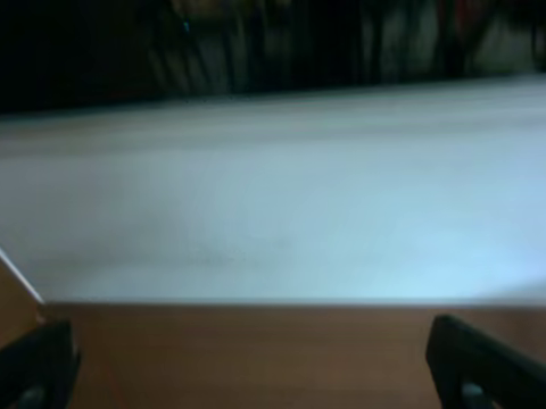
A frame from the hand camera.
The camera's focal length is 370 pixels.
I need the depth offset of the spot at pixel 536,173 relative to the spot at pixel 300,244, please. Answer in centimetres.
about -10.7 centimeters
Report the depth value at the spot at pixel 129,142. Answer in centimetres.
about 47.4 centimeters
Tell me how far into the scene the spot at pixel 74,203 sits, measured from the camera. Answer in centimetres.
about 54.9 centimeters
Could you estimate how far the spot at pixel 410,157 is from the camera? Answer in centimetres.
about 46.7 centimeters
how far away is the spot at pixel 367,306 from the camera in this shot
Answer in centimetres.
about 67.2 centimeters
